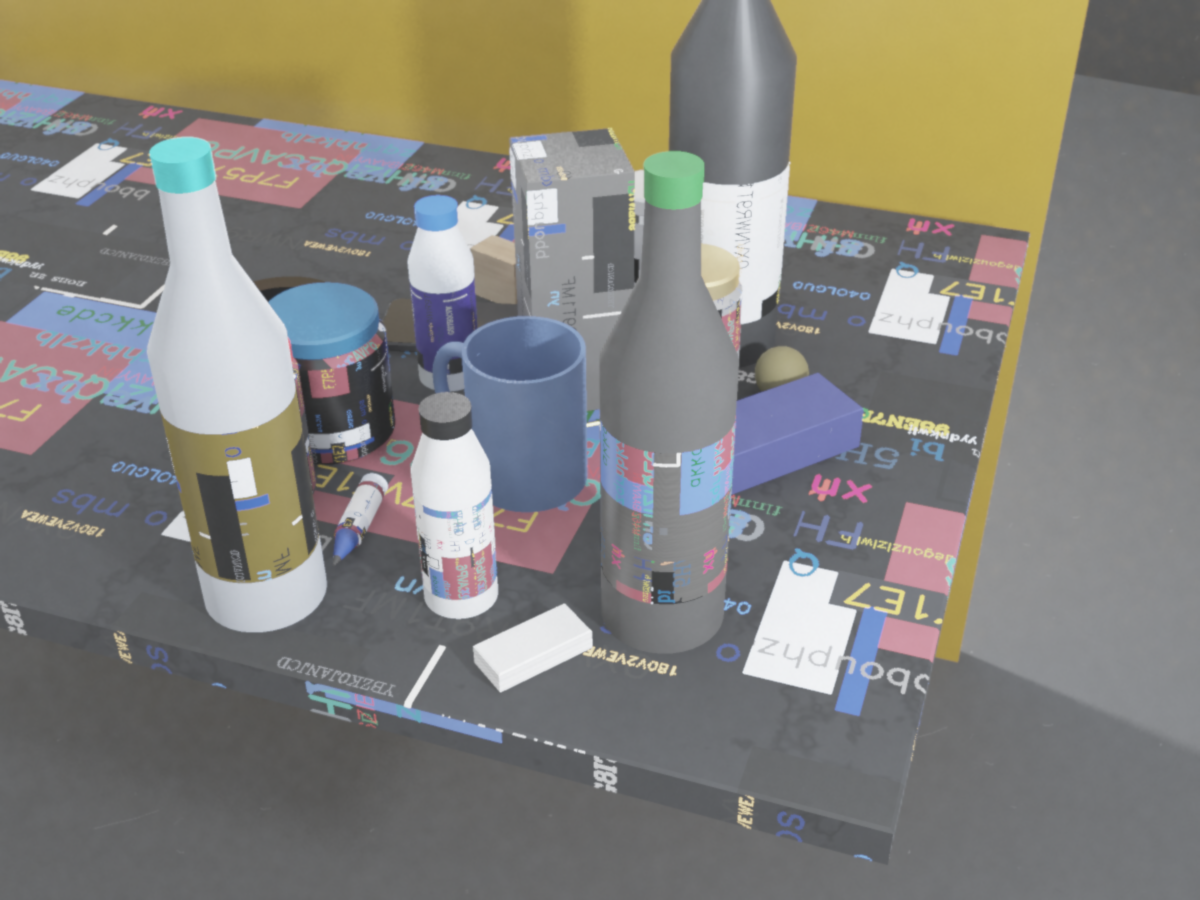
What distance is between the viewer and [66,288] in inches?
48.07

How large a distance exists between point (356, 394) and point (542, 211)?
0.177 meters

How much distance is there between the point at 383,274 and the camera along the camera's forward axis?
1.236m

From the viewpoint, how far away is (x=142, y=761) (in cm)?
158.7

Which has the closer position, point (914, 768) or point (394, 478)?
point (394, 478)

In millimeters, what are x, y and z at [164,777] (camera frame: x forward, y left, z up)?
(1569, 470, -354)

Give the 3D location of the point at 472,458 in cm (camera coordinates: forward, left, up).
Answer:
(83.8, 7.4, -0.5)

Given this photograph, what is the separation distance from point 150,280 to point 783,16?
610 millimetres

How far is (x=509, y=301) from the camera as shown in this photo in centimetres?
118.6

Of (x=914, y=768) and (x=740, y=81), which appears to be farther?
(x=914, y=768)

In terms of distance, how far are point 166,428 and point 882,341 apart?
576 millimetres

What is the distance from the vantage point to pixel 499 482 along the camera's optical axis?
968mm

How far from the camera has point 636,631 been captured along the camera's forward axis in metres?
0.865

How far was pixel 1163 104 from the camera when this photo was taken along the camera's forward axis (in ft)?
9.728

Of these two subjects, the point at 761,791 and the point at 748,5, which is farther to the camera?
the point at 748,5

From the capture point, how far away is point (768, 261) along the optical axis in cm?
107.3

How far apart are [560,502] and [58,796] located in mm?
858
